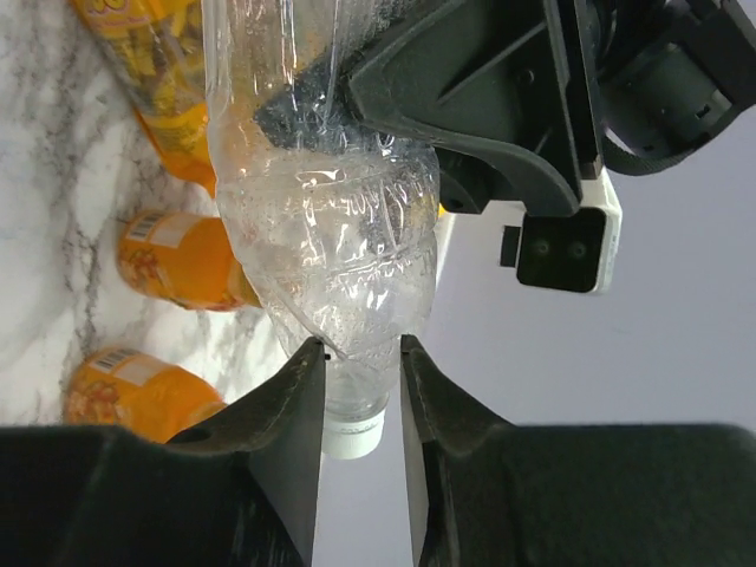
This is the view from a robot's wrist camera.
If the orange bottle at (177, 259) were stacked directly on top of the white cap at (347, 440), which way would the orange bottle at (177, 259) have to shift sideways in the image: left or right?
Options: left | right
right

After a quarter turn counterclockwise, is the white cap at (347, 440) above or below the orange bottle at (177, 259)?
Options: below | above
above

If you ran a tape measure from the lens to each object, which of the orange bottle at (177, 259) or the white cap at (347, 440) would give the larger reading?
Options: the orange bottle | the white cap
the orange bottle

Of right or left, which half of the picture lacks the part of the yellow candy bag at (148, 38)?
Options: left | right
right

